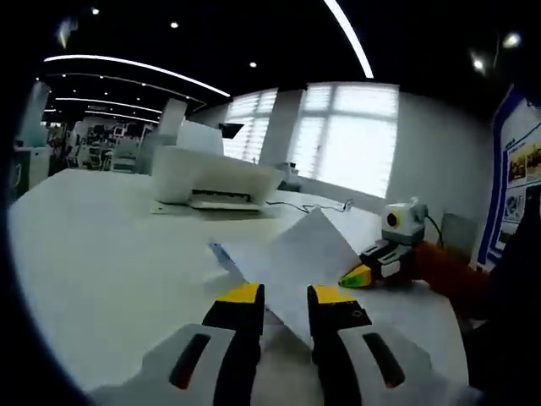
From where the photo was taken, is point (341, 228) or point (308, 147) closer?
point (341, 228)

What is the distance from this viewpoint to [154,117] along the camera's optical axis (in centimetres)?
442.6

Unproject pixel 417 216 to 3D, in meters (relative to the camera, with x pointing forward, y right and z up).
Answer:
(0.231, 0.220, -0.023)

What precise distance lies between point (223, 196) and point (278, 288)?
436 mm

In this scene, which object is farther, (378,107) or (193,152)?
(378,107)

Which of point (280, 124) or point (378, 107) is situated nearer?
point (378, 107)

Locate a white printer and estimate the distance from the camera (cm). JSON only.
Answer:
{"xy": [215, 178], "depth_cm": 49.7}

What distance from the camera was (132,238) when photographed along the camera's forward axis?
0.20m

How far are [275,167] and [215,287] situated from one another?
2507mm

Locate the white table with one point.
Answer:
(101, 246)

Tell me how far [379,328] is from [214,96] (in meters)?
5.85

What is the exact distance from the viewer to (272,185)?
63.0 centimetres

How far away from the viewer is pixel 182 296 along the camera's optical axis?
141mm

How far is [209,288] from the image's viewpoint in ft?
0.55

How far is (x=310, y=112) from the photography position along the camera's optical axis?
2.80m

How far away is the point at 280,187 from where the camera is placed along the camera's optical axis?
2512 millimetres

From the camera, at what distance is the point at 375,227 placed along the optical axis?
34.31 inches

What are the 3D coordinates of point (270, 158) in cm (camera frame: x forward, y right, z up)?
(323.4, -23.5, 81.8)

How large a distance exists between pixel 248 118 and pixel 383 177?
3.07 m
